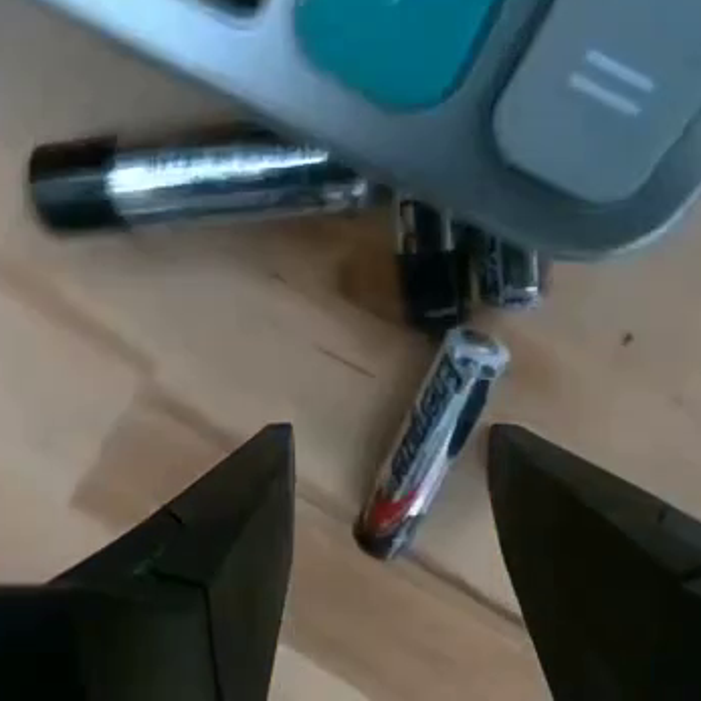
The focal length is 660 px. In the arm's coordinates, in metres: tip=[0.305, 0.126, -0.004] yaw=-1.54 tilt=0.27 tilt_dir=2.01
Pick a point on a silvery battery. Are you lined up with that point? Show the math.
Silvery battery: pixel (427, 443)
Where the gripper would land: (401, 451)
Error right in the picture ≈ 0.005 m
Error up in the picture ≈ 0.006 m
Picture right, in the arm's axes = (cos(yaw), sin(yaw)) = (cos(-1.54), sin(-1.54)) = (0.031, -1.000)
Picture up, in the arm's axes = (-sin(yaw), cos(yaw)) = (1.000, 0.031)
Move = error right * picture right + error up * picture up = 0.005 * (0.031, -1.000) + 0.006 * (1.000, 0.031) = (0.006, -0.005) m
Target = tip + move = (0.305, 0.126) + (0.006, -0.005) = (0.311, 0.121) m
Distance to move = sqrt(0.006^2 + (-0.005)^2) = 0.008 m
Lined up (within 0.02 m)? 0.008 < 0.02, so yes
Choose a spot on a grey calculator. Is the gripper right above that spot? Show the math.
Grey calculator: pixel (491, 95)
Where the gripper would land: (401, 451)
Error right in the picture ≈ 0.010 m
Error up in the picture ≈ 0.058 m
Picture right, in the arm's axes = (cos(yaw), sin(yaw)) = (cos(-1.54), sin(-1.54)) = (0.031, -1.000)
Picture up, in the arm's axes = (-sin(yaw), cos(yaw)) = (1.000, 0.031)
Move = error right * picture right + error up * picture up = 0.010 * (0.031, -1.000) + 0.058 * (1.000, 0.031) = (0.058, -0.008) m
Target = tip + move = (0.305, 0.126) + (0.058, -0.008) = (0.363, 0.118) m
Distance to move = sqrt(0.058^2 + (-0.008)^2) = 0.059 m
Lined up (within 0.02 m)? 0.059 >= 0.02, so no
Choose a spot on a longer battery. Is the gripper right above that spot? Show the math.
Longer battery: pixel (194, 182)
Where the gripper would land: (401, 451)
Error right in the picture ≈ -0.028 m
Error up in the picture ≈ 0.045 m
Picture right, in the arm's axes = (cos(yaw), sin(yaw)) = (cos(-1.54), sin(-1.54)) = (0.031, -1.000)
Picture up, in the arm's axes = (-sin(yaw), cos(yaw)) = (1.000, 0.031)
Move = error right * picture right + error up * picture up = -0.028 * (0.031, -1.000) + 0.045 * (1.000, 0.031) = (0.044, 0.029) m
Target = tip + move = (0.305, 0.126) + (0.044, 0.029) = (0.349, 0.155) m
Distance to move = sqrt(0.044^2 + 0.029^2) = 0.053 m
Lined up (within 0.02 m)? 0.053 >= 0.02, so no
